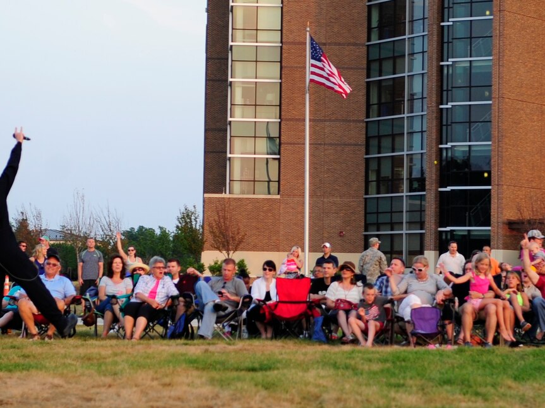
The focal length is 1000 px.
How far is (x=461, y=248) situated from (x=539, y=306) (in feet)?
115

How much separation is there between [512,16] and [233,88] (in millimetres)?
15063

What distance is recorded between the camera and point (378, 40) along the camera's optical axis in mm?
55504

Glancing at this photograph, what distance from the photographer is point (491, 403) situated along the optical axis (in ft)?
28.5

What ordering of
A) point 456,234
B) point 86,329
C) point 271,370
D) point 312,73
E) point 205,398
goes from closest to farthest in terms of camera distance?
1. point 205,398
2. point 271,370
3. point 86,329
4. point 312,73
5. point 456,234

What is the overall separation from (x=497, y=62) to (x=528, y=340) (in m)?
35.5

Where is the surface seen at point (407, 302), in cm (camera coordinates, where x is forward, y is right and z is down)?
(1441, 194, 142)

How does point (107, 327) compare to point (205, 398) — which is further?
point (107, 327)

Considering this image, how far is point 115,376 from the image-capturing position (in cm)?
988

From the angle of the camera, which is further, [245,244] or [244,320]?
[245,244]

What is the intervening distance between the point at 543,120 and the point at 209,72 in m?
20.7

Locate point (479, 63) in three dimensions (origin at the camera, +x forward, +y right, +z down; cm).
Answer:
(4884, 1011, -687)

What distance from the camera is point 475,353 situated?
12.3m

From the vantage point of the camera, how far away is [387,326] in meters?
14.6

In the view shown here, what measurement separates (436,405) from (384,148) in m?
47.1

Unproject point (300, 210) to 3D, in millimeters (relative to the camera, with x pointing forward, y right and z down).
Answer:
(54948, 1530, 383)

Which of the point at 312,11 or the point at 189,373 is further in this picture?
the point at 312,11

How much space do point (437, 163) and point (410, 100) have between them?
17.1 feet

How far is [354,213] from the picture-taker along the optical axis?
2188 inches

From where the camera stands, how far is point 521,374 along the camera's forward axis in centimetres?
1041

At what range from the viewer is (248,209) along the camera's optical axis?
54.7 metres

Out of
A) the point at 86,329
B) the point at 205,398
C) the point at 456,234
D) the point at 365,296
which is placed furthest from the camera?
the point at 456,234

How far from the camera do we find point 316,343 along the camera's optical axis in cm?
1447
